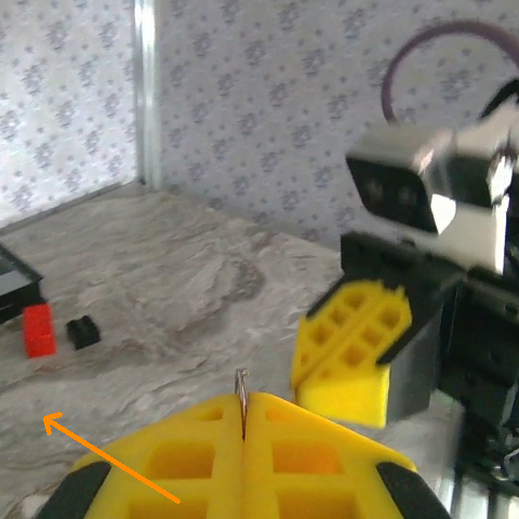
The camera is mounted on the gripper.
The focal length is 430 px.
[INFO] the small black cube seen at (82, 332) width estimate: 3.5cm
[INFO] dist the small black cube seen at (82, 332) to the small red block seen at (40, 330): 4.6cm
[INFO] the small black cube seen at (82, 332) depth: 50.0cm
